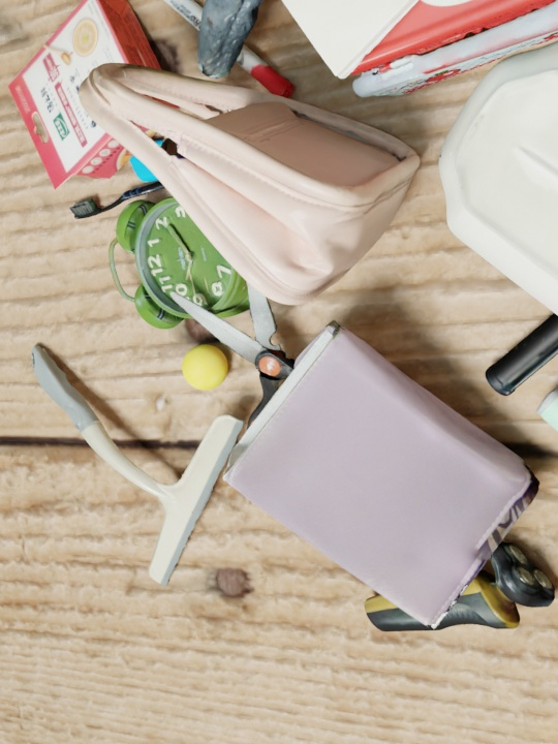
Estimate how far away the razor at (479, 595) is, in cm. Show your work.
Opposite edges: (380, 630), (537, 566)
Actual span across the view ≈ 13.9 cm
Apparent span = sqrt((537 - 380)^2 + (630 - 566)^2) = 170 px
Focal length ≈ 950 px
Distance from the camera = focal length * actual span / apparent span = 950 * 13.9 / 170 = 77.7 cm
